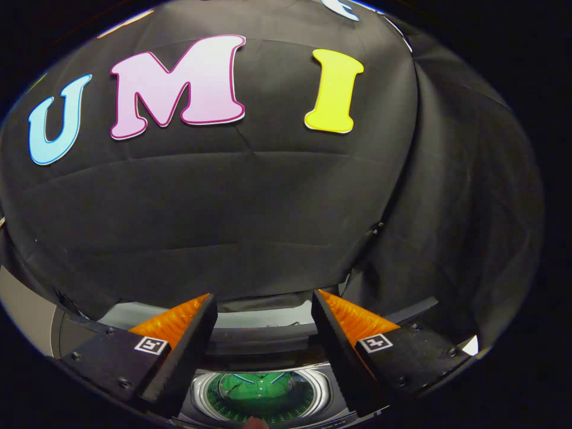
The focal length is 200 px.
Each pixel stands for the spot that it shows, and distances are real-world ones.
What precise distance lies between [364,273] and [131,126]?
3.593ft

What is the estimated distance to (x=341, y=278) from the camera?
968mm

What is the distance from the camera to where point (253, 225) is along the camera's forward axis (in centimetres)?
59.1

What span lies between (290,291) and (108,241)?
85.3 centimetres

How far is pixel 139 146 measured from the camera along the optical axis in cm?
34.9

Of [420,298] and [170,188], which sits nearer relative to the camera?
[170,188]

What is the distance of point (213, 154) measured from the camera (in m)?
0.430

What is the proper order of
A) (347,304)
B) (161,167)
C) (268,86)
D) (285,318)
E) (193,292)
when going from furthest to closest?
1. (285,318)
2. (193,292)
3. (161,167)
4. (268,86)
5. (347,304)

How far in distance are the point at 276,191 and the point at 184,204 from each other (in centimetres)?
25.9

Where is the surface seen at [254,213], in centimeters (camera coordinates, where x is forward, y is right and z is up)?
(56.6, -9.1, 0.3)

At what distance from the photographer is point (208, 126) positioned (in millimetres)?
382

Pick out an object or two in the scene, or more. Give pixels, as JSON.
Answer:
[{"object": "pale grey panel", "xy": [22, 310]}, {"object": "green garment", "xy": [252, 390]}]

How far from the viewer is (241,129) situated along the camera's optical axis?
41.0 centimetres

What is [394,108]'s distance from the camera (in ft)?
1.479

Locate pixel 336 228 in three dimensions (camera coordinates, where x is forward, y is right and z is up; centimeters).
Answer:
(70.0, 18.8, -5.7)

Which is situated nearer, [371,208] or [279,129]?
[279,129]

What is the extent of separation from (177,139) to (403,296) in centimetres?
99.5

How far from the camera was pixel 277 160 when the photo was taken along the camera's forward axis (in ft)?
1.598
